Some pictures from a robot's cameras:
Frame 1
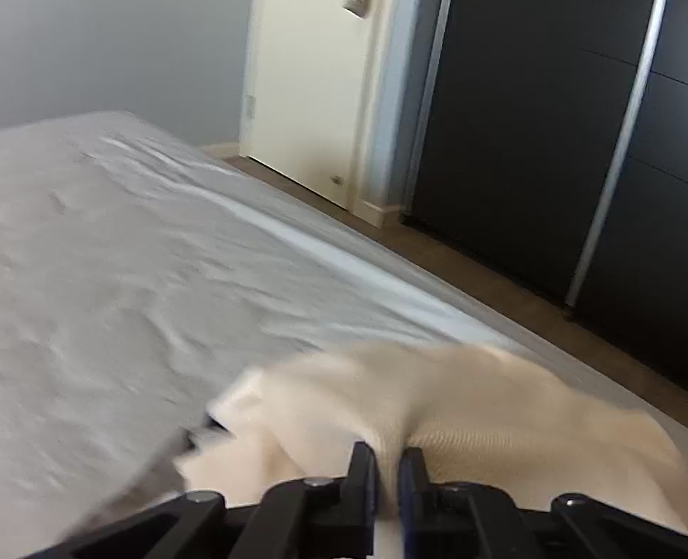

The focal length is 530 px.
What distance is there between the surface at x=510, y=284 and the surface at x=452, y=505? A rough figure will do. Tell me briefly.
Close to 1570 mm.
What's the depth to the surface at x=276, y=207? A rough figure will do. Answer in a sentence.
It's about 793 mm away.
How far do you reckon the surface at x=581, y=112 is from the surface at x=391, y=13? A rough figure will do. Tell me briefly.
734 mm
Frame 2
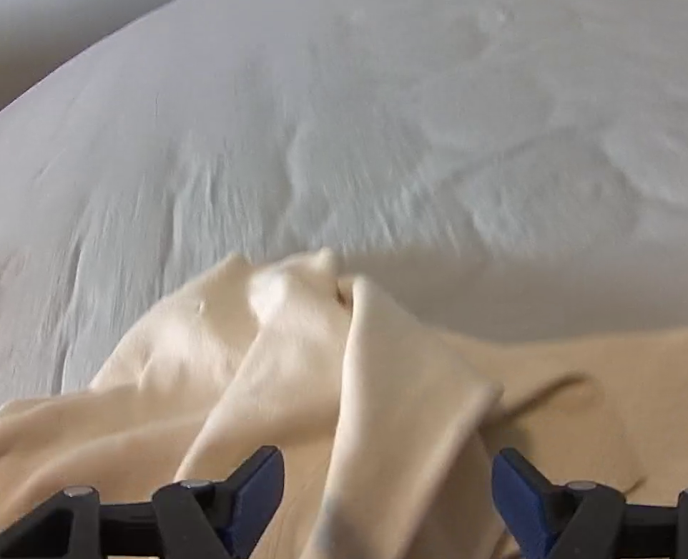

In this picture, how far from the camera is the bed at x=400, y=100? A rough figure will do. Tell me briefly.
Looks like 466 mm.
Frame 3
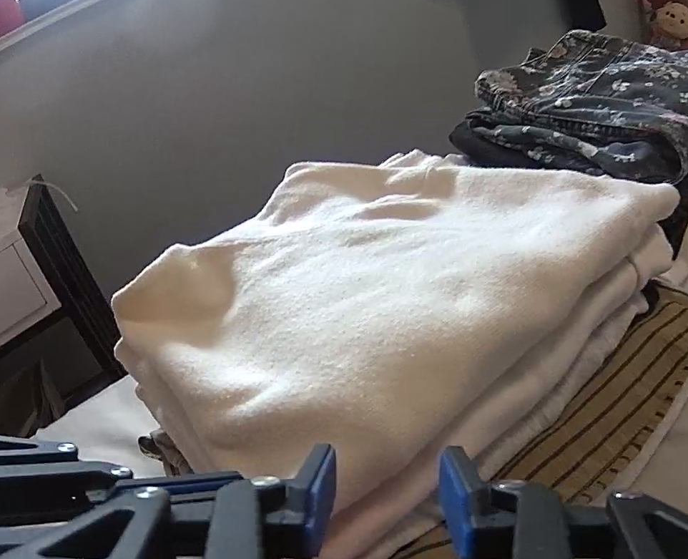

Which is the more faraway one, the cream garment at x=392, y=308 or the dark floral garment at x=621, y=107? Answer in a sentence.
It's the dark floral garment.
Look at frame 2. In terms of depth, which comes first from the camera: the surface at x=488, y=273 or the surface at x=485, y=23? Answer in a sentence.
The surface at x=488, y=273 is the nearer one.
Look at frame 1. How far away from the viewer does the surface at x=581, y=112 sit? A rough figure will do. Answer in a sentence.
The camera is 1285 mm from the surface at x=581, y=112.
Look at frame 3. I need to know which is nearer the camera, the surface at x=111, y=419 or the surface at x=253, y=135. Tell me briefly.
Should be the surface at x=111, y=419.
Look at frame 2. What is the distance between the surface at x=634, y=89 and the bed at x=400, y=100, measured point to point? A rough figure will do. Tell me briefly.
Close to 207 mm.
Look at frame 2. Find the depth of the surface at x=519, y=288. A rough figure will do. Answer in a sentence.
The surface at x=519, y=288 sits about 303 mm away.
